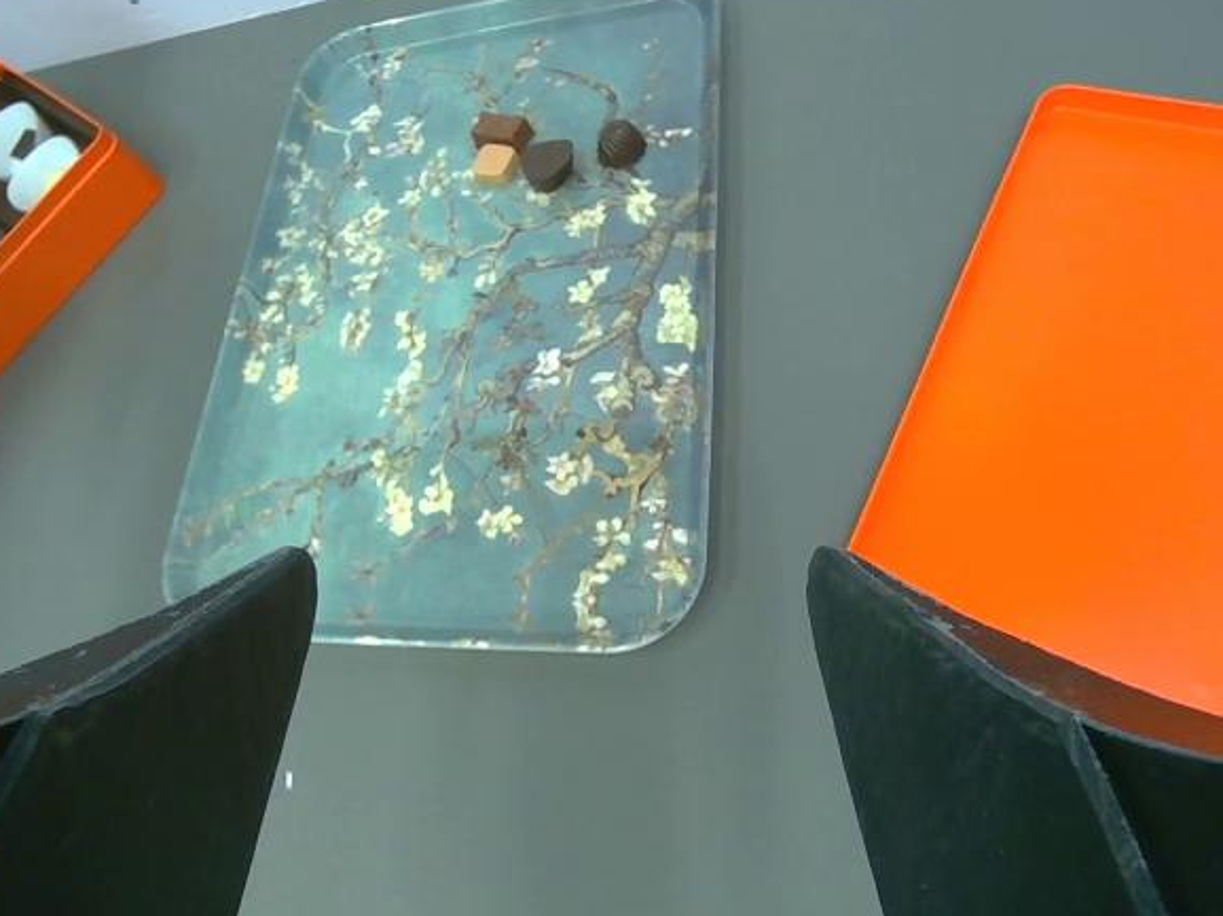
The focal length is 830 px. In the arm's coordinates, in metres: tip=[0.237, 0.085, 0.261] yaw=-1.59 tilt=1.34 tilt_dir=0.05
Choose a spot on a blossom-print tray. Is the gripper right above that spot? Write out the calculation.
Blossom-print tray: at (460, 407)
Where the gripper would land: (725, 736)
Error right in the image ≈ -0.133 m
Error up in the image ≈ 0.181 m
Image right, in the arm's axes = (cos(yaw), sin(yaw)) = (cos(-1.59), sin(-1.59)) = (-0.019, -1.000)
Image up, in the arm's axes = (-sin(yaw), cos(yaw)) = (1.000, -0.019)
Move = error right × image right + error up × image up = -0.133 × (-0.019, -1.000) + 0.181 × (1.000, -0.019) = (0.184, 0.130) m
New position = tip + move = (0.237, 0.085) + (0.184, 0.130) = (0.421, 0.215) m
Length of the move = √(0.184² + 0.130²) = 0.225 m
Lined up (within 0.02 m)? 0.225 ≥ 0.02, so no
